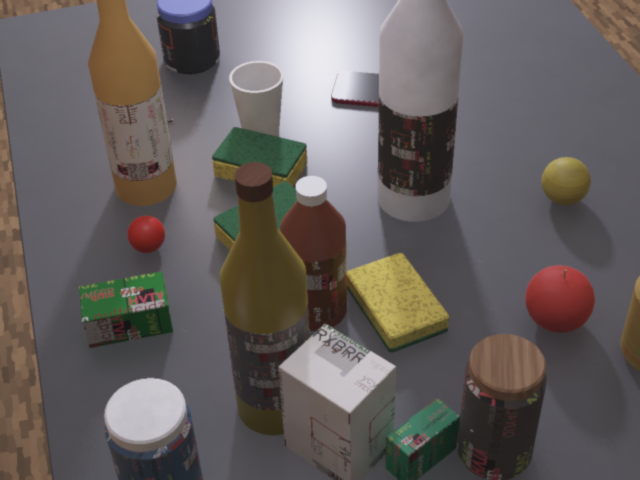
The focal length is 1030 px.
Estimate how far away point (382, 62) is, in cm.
110.1
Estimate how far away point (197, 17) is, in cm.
139.2
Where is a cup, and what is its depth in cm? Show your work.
Pixel: (258, 104)
Endpoints: (252, 130), (257, 61)
Apparent span = √((257 − 252)² + (130 − 61)²) = 69 px
Physical span ≈ 8.8 cm
Depth = focal length × physical span / apparent span = 1030 × 8.8 / 69 = 131.4 cm
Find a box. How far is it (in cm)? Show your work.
Pixel: (422, 441)
Endpoints: (387, 469), (456, 414)
Apparent span = √((456 − 387)² + (469 − 414)²) = 88 px
Physical span ≈ 8.4 cm
Depth = focal length × physical span / apparent span = 1030 × 8.4 / 88 = 98.3 cm
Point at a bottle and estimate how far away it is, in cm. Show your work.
Pixel: (261, 302)
Endpoints: (223, 304), (306, 293)
Apparent span = √((306 − 223)² + (304 − 293)²) = 84 px
Physical span ≈ 7.3 cm
Depth = focal length × physical span / apparent span = 1030 × 7.3 / 84 = 89.5 cm
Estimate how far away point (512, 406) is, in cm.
88.1
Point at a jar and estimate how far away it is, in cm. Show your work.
Pixel: (501, 406)
Endpoints: (462, 402), (540, 412)
Apparent span = √((540 − 462)² + (412 − 402)²) = 79 px
Physical span ≈ 6.8 cm
Depth = focal length × physical span / apparent span = 1030 × 6.8 / 79 = 88.7 cm
